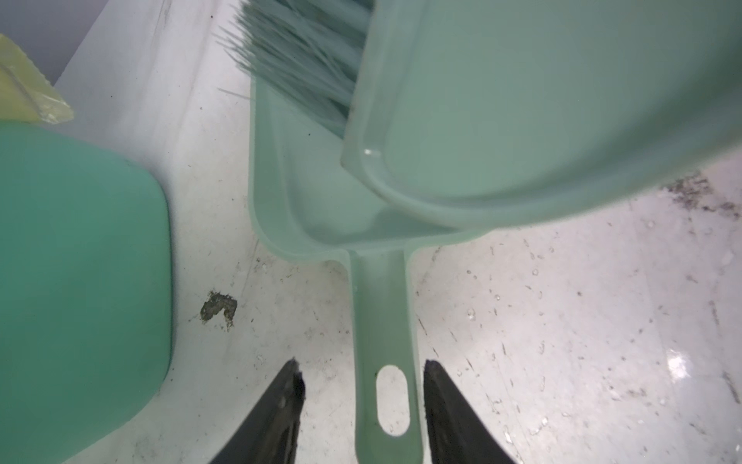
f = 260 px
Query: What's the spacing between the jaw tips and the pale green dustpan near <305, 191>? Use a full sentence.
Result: The distance separating the pale green dustpan near <305, 191> from the fingertips is 104 millimetres.
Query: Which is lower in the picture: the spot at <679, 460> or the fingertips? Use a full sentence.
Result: The spot at <679, 460> is lower in the picture.
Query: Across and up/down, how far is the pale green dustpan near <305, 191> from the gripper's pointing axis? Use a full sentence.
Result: The in-plane displacement from the gripper axis to the pale green dustpan near <305, 191> amounts to 34 millimetres left and 34 millimetres up.
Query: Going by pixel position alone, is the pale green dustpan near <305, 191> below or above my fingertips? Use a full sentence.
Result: In the image, the pale green dustpan near <305, 191> is above the fingertips.
